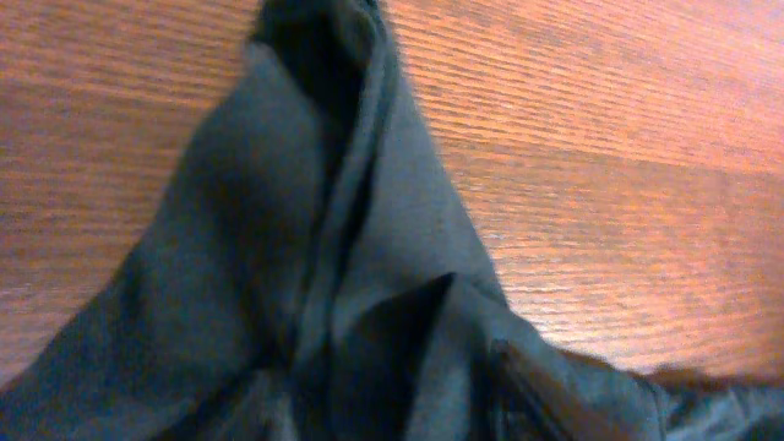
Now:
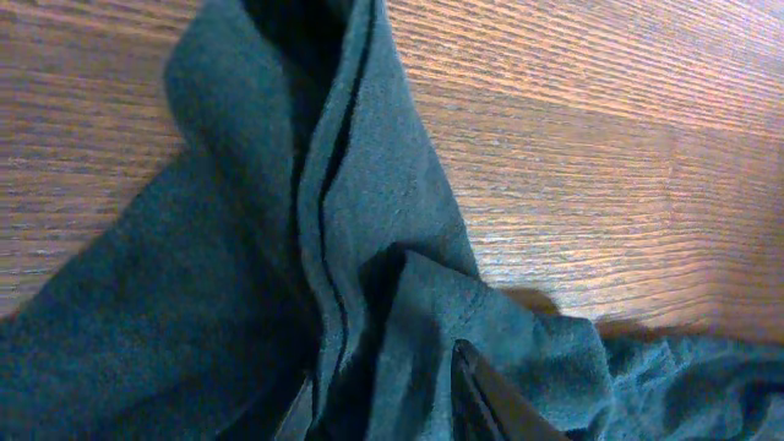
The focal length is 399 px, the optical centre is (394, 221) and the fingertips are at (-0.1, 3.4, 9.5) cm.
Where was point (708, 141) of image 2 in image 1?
[761, 186]
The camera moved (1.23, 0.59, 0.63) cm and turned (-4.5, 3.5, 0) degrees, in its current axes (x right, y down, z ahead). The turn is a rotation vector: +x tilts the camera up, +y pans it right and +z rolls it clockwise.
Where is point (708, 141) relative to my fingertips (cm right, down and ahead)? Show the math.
In image 1: (761, 186)
Lens distortion: small
With the camera's turn undone = (761, 186) rotated by (4.5, -3.5, 0) degrees = (722, 157)
Disparity in y = 157 - 141 = 16 px
Pixels from centre = 157 - 221 = -64 px
Depth = (focal length * move down - pixels from centre * move ahead) / disparity = (399 * 0.59 - (-64) * 0.63) / 16 = (235.41 - (-40.32)) / 16 = 275.73 / 16 = 17.2 cm
Right of the camera ≈ 13.8 cm
Down from the camera ≈ -3.5 cm
Offset = (right, down, depth) - fingertips = (13.8, -3.5, 17.2) - (-0.1, 3.4, 9.5) = (13.9, -6.9, 7.7) cm
Between the fingers? no
